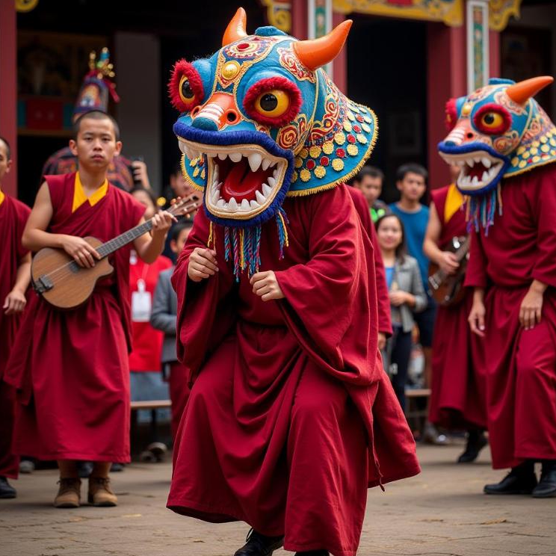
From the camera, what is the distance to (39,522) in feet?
29.8

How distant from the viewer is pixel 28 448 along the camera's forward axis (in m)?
10.3

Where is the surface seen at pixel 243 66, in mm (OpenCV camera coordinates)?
(-119, -725, 7356)

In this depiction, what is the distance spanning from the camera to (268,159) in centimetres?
728

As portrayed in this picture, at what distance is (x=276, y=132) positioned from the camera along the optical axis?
7.29m

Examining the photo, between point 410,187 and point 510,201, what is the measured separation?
18.6 feet

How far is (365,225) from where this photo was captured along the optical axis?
787 cm

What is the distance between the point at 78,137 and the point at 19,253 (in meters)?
0.80

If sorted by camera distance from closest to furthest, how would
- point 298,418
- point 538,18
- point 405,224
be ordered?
1. point 298,418
2. point 405,224
3. point 538,18

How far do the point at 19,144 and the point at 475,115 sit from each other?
11.1m

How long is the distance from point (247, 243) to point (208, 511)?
926 millimetres

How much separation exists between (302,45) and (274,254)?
2.40ft

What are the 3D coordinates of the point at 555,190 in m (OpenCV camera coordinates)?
(1.36, -0.43, 10.47)

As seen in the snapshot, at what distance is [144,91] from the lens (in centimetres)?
2151

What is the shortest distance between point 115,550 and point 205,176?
141 cm

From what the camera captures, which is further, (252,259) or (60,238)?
(60,238)

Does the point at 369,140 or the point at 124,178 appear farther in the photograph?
the point at 124,178

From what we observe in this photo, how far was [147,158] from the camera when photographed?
70.5ft

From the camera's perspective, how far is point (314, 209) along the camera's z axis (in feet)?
24.4

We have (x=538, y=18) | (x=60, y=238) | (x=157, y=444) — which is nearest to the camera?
(x=60, y=238)

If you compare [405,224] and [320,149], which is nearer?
[320,149]

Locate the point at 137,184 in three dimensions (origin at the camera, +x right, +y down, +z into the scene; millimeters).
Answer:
(-975, -644, 14829)

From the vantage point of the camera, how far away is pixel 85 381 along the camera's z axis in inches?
402
